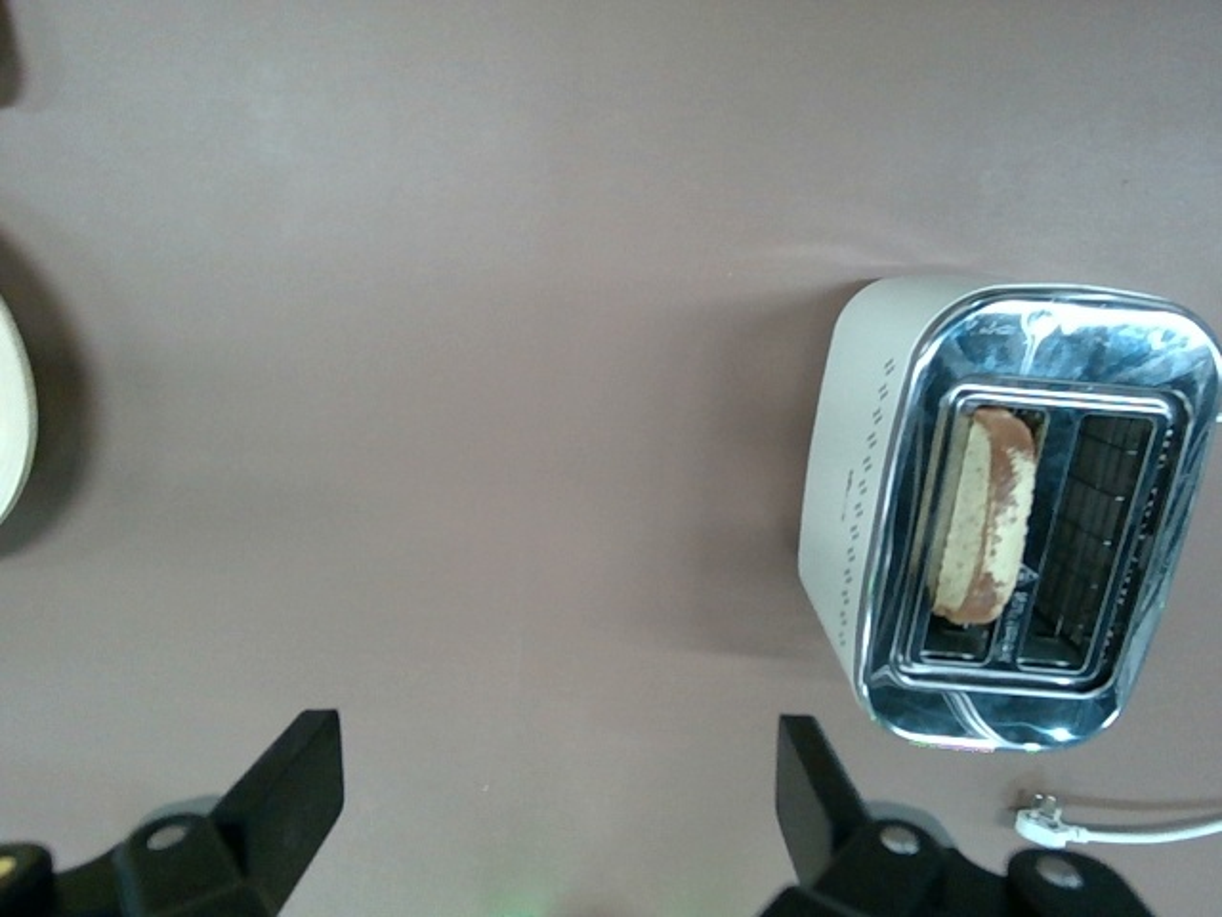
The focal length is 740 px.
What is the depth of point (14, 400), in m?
0.519
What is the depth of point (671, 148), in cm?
49.3
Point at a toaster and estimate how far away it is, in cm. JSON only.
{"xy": [1110, 373], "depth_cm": 34.6}
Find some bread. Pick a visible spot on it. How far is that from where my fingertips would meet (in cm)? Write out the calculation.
Where the fingertips would meet: pixel (567, 730), depth ≈ 16.4 cm
Bread: pixel (990, 482), depth ≈ 33.2 cm
Forward = object depth − fingertip depth = 33.2 − 16.4 = 16.8 cm
Right of the fingertips ≈ 18.0 cm
Down from the fingertips ≈ -5.0 cm
Distance = √(forward² + right² + down²) = √(16.8² + 18.0² + (-5.0)²) = 25.1 cm
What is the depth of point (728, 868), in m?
0.649
